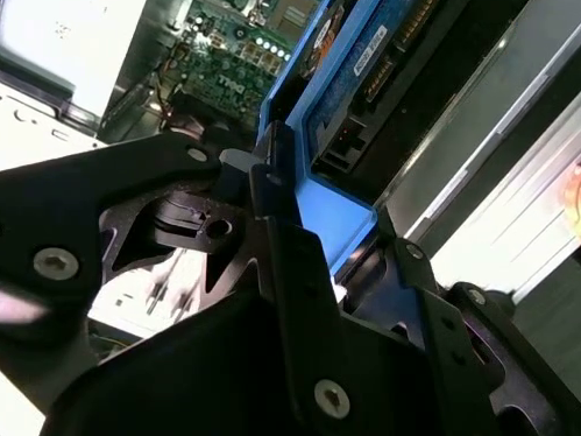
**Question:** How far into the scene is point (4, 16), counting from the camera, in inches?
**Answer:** 10.8 inches

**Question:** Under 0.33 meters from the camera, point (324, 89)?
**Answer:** yes

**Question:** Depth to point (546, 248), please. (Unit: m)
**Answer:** 0.562 meters

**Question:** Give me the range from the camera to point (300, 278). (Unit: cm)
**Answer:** 8.6 centimeters

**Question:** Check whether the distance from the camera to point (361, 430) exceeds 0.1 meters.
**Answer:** no

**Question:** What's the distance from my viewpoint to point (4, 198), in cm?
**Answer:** 7.2 centimeters

